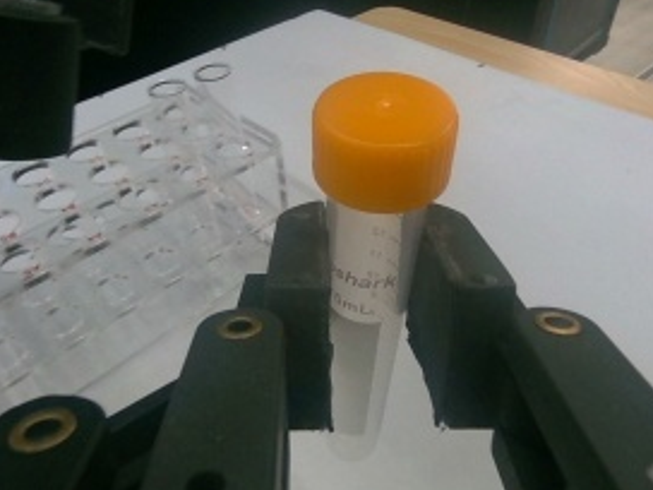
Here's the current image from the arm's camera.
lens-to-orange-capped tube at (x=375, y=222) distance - 7 cm
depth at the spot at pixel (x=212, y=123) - 25 cm
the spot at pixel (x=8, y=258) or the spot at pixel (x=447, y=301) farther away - the spot at pixel (x=8, y=258)
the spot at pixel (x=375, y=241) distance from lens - 7 cm
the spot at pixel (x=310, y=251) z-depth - 8 cm
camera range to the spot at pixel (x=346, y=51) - 47 cm
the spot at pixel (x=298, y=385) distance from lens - 8 cm
